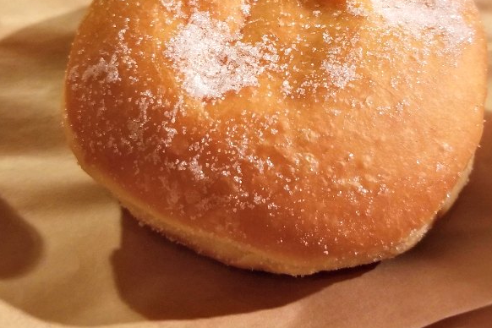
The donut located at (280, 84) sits 21.1 cm from the camera.
